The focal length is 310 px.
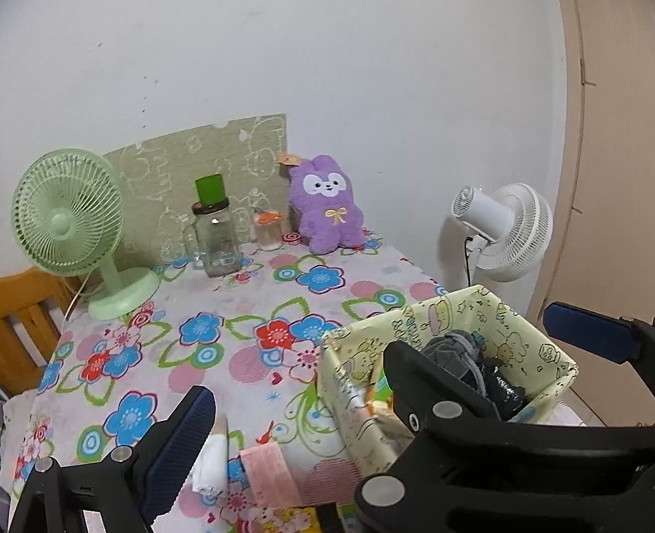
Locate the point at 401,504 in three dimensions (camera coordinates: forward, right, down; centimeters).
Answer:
(4.2, 1.3, 4.1)

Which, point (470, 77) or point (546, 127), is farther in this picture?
point (546, 127)

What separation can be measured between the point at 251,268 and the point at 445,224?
60.6 centimetres

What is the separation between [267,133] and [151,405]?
21.92 inches

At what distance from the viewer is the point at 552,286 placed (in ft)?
3.517

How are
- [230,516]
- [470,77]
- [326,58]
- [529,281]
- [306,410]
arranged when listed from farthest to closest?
[529,281] > [470,77] > [326,58] > [306,410] > [230,516]

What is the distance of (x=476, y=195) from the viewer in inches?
27.12

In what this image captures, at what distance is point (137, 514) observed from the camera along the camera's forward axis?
0.141ft

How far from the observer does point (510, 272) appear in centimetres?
70.2

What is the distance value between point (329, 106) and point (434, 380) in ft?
2.242

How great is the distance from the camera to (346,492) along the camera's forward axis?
218 mm

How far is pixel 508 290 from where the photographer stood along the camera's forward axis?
1175mm

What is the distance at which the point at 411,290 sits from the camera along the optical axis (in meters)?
0.491

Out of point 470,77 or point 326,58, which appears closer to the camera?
point 326,58

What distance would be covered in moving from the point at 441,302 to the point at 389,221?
1.808 feet

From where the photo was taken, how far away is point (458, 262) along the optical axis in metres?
0.987

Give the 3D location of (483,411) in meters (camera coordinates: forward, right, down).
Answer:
(0.063, 0.038, 0.034)

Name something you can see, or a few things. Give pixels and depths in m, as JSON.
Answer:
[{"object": "white wall", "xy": [326, 52], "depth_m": 0.575}]
